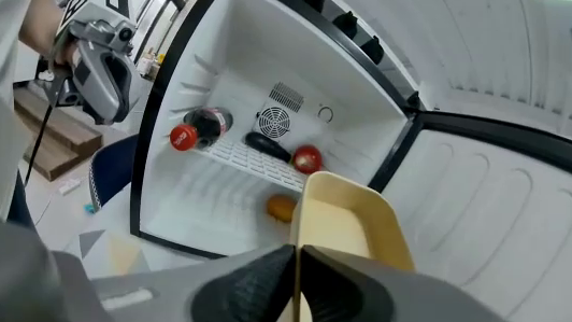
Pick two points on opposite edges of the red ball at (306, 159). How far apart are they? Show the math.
Actual size ~ 8.0 cm
Opposite edges: (292, 159), (322, 159)
Size in pixels = 322 - 292 = 30 px
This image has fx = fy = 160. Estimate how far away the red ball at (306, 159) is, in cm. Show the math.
Depth = focal length * actual size / size in pixels = 160 * 8.0 / 30 = 42.7 cm
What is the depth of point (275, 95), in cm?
39.8
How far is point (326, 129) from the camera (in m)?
0.476
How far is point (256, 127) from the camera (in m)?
0.412
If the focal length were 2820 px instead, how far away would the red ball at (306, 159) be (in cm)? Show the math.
Depth = focal length * actual size / size in pixels = 2820 * 8.0 / 30 = 752.0 cm
